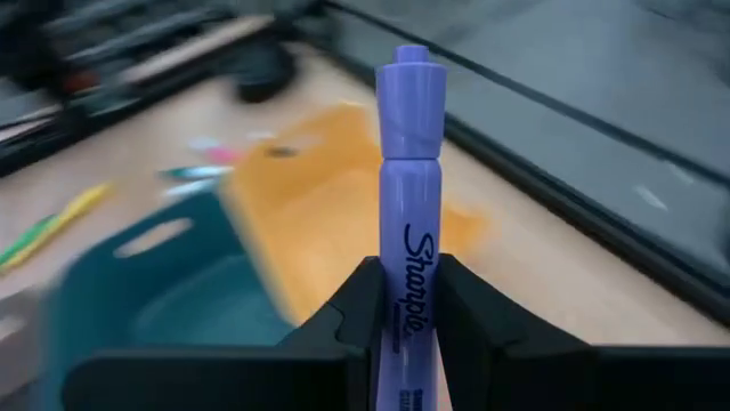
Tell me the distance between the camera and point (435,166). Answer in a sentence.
Point (435,166) sits about 91 mm away.
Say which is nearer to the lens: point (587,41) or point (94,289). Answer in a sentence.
Point (94,289) is the nearer one.
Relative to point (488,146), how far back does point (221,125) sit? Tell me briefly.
Close to 141 mm.
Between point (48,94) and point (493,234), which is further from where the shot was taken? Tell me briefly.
point (48,94)
